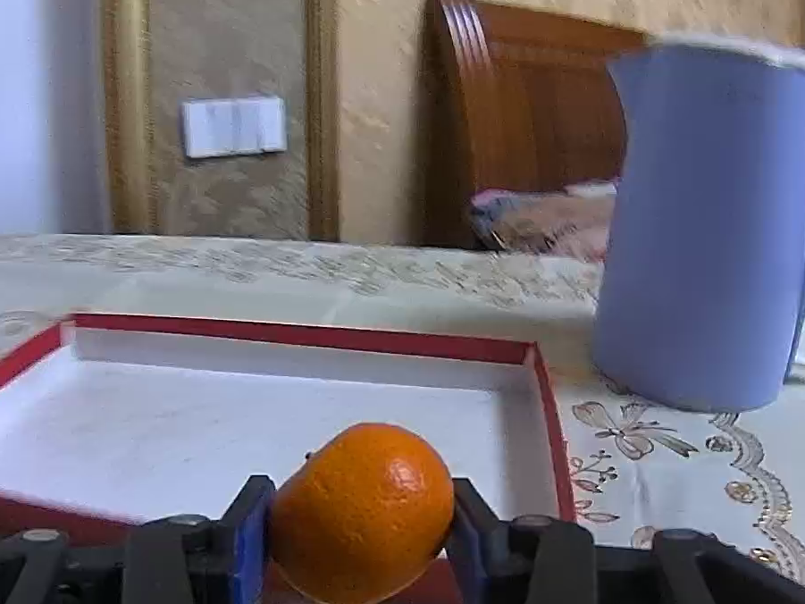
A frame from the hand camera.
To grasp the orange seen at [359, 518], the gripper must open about 0.038m.
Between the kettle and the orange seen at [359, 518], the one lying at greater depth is the kettle.
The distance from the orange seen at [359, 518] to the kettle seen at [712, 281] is 0.345m.
